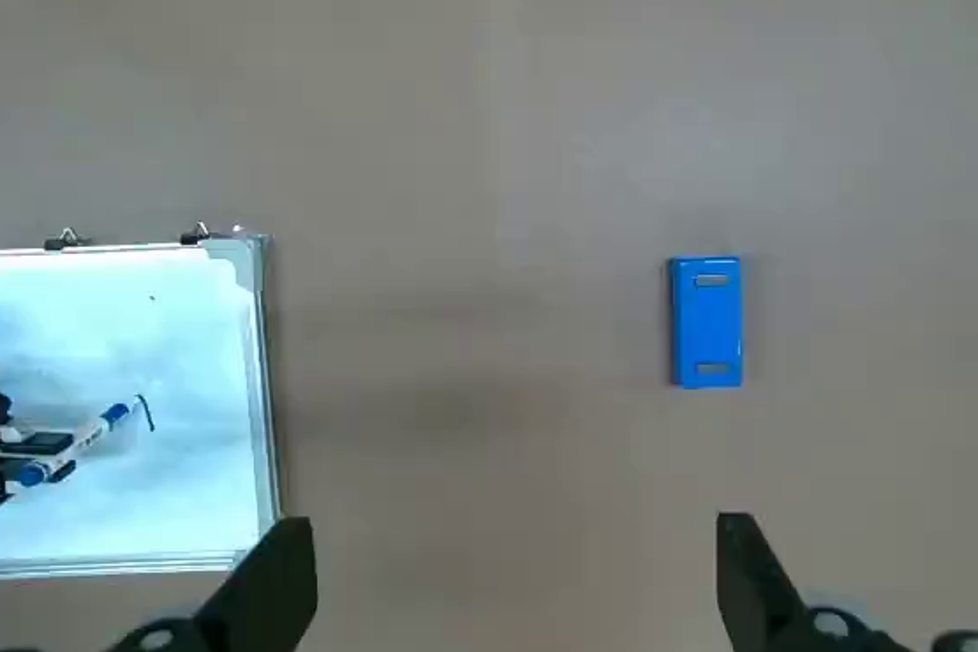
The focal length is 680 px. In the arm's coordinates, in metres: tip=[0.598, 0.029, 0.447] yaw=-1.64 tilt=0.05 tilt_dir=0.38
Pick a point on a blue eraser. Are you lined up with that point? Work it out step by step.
Blue eraser: at (707, 284)
Going straight down, the gripper lands at: (562, 307)
Error right in the picture ≈ 0.118 m
Error up in the picture ≈ 0.021 m
Picture right, in the arm's axes = (cos(yaw), sin(yaw)) = (cos(-1.64), sin(-1.64)) = (-0.069, -0.998)
Picture up, in the arm's axes = (-sin(yaw), cos(yaw)) = (0.998, -0.069)
Move = error right × picture right + error up × picture up = 0.118 × (-0.069, -0.998) + 0.021 × (0.998, -0.069) = (0.013, -0.119) m
Target = tip + move = (0.598, 0.029) + (0.013, -0.119) = (0.611, -0.090) m
Length of the move = √(0.013² + (-0.119)²) = 0.120 m
Lined up (within 0.02 m)? 0.120 ≥ 0.02, so no
